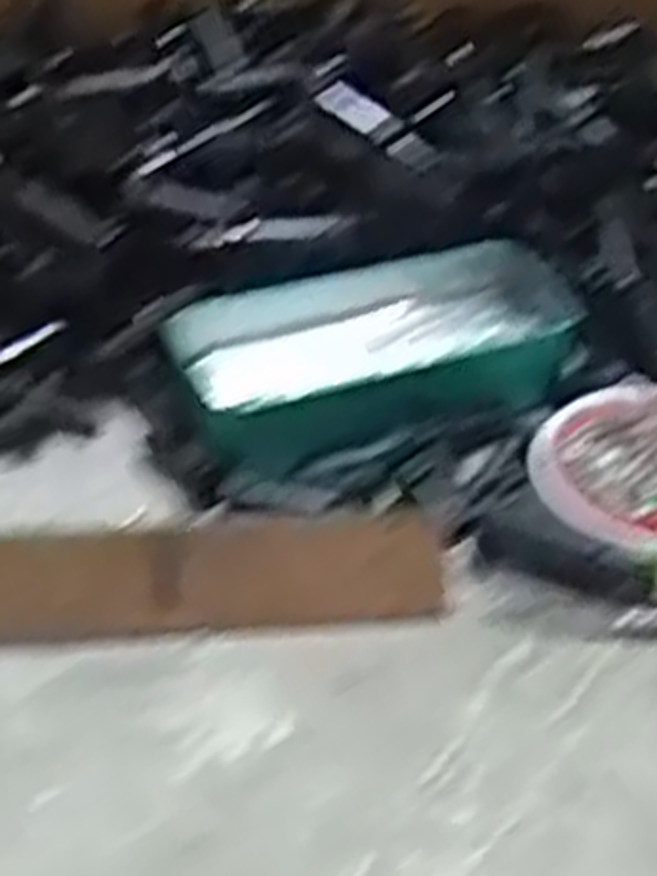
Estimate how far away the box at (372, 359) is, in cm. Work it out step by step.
Edge pixels: (189, 402), (582, 305)
Real size ~ 15.5 cm
Apparent size = sqrt((582 - 189)**2 + (402 - 305)**2) = 405 px
Focal length ~ 1510 px
Depth = focal length * real size / apparent size = 1510 * 15.5 / 405 = 57.8 cm
